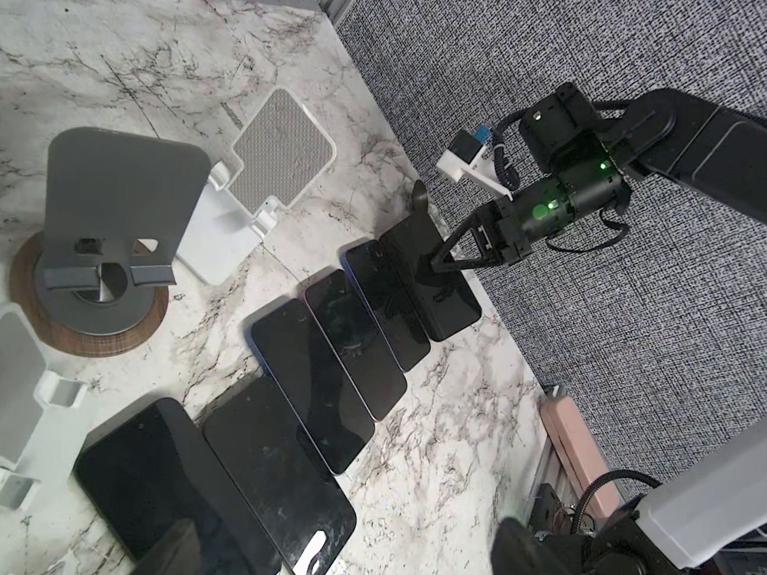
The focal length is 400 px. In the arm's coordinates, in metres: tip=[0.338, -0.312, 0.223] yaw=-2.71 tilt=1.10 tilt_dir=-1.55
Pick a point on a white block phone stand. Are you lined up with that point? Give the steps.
White block phone stand: pixel (286, 150)
Spot straight below the gripper: (120, 547)
Error right in the picture ≈ 0.036 m
Error up in the picture ≈ 0.255 m
Picture right, in the arm's axes = (cos(yaw), sin(yaw)) = (cos(-2.71), sin(-2.71)) = (-0.908, -0.418)
Picture up, in the arm's axes = (-sin(yaw), cos(yaw)) = (0.418, -0.908)
Move = error right * picture right + error up * picture up = 0.036 * (-0.908, -0.418) + 0.255 * (0.418, -0.908) = (0.074, -0.247) m
Goal = tip + move = (0.338, -0.312) + (0.074, -0.247) = (0.412, -0.559) m
Distance to move = sqrt(0.074^2 + (-0.247)^2) = 0.258 m
Lined up (within 0.02 m)? 0.258 >= 0.02, so no
